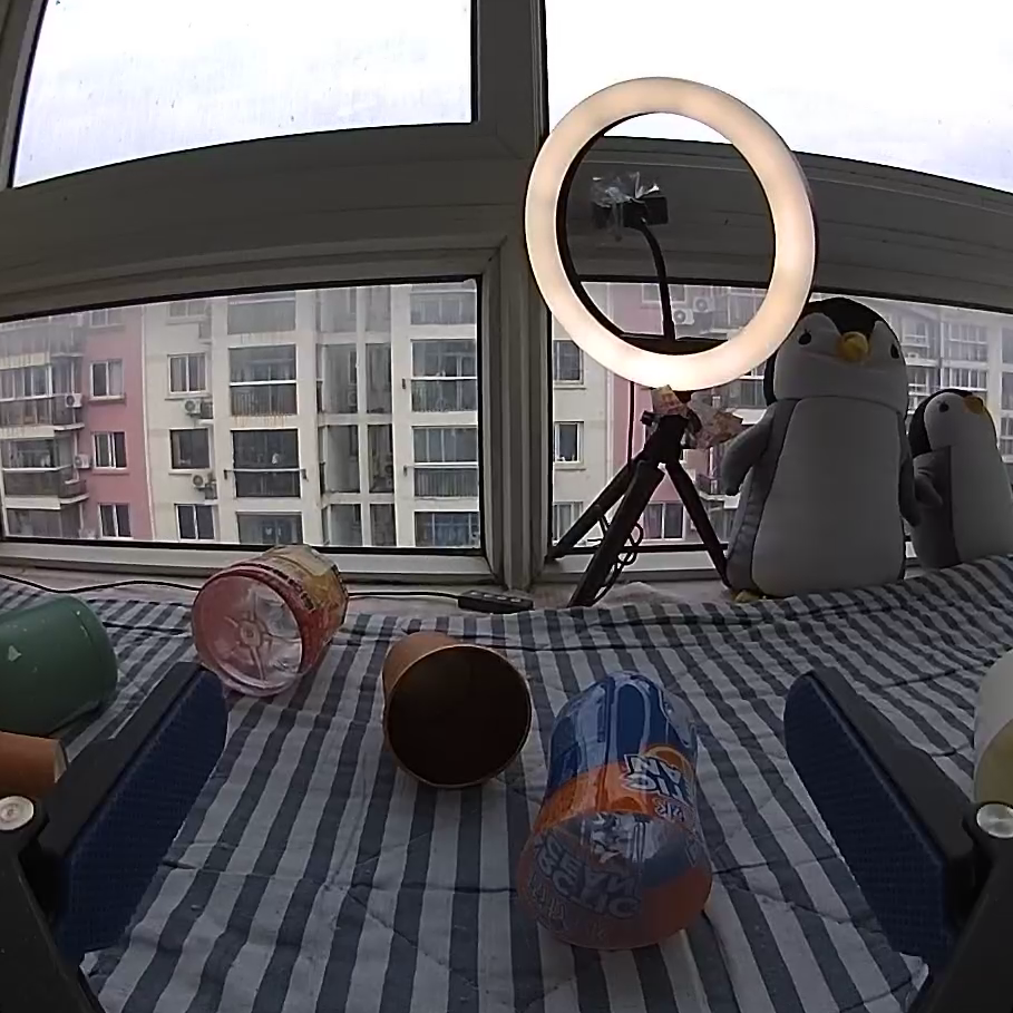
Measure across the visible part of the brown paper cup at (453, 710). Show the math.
True size ~ 7.1 cm
Edges: (385, 710), (531, 710)
Size in pixels = 531 - 385 = 146 px
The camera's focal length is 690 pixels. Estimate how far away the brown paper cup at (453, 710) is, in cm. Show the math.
Depth = focal length * true size / size in pixels = 690 * 7.1 / 146 = 33.6 cm
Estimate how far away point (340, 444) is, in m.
0.712
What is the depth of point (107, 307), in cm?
68.6
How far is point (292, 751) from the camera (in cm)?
33.6
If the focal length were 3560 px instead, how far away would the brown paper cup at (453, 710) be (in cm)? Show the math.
Depth = focal length * true size / size in pixels = 3560 * 7.1 / 146 = 173.1 cm
